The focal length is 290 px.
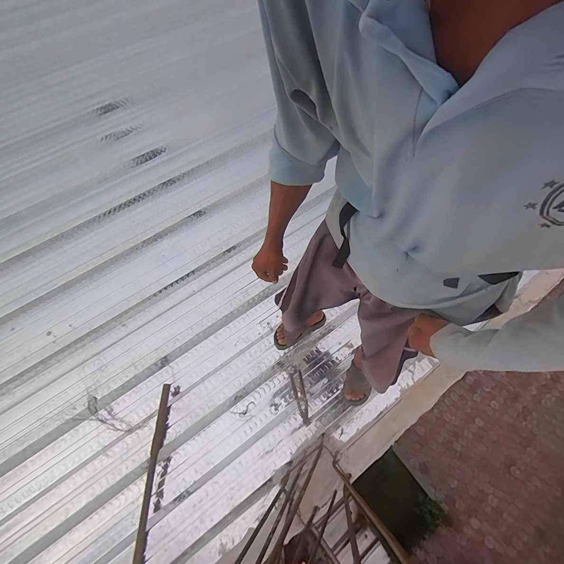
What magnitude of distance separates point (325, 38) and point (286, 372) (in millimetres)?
1268

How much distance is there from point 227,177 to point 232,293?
809 millimetres

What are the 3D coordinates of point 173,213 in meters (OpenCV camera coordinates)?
(-0.670, -0.419, 1.759)

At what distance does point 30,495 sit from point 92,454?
28.7cm

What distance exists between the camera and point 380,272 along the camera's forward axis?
50.4 cm

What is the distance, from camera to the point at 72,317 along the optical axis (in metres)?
1.520

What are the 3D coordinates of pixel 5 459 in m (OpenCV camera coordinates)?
(-1.214, 0.780, 1.257)

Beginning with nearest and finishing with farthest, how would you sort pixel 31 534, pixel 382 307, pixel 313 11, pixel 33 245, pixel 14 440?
pixel 313 11 < pixel 382 307 < pixel 31 534 < pixel 14 440 < pixel 33 245

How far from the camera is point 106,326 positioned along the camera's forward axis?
5.005 feet

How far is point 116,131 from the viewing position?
2.201 meters

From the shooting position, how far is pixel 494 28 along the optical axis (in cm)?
14.6

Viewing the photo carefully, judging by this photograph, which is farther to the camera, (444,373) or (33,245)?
(33,245)

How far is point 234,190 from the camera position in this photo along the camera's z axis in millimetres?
1785

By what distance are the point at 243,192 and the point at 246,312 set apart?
0.777 meters

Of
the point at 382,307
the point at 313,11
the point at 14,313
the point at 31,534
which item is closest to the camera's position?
the point at 313,11

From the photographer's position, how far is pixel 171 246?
168.8cm

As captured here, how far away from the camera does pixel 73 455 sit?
1283 millimetres

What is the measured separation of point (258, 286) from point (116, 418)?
2.936 feet

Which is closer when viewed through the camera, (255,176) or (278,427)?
(278,427)

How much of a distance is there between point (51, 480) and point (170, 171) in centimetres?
176.5

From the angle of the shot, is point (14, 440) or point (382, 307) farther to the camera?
point (14, 440)

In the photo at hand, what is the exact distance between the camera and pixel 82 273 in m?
1.656

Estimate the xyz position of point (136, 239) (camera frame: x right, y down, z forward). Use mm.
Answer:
(-857, -251, 1690)
